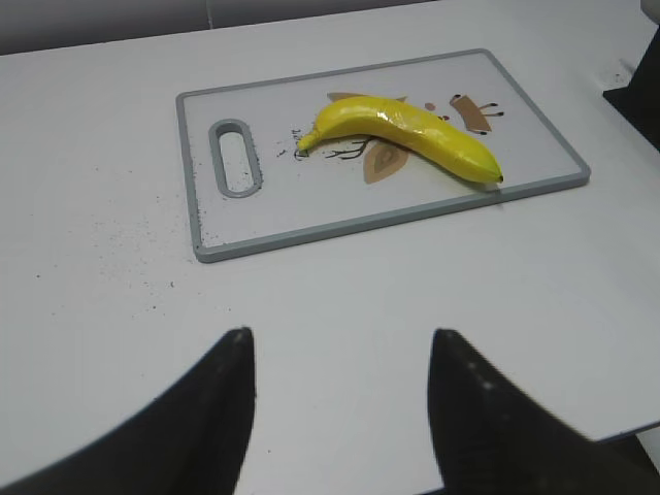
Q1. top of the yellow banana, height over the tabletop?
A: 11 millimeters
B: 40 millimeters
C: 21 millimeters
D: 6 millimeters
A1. B

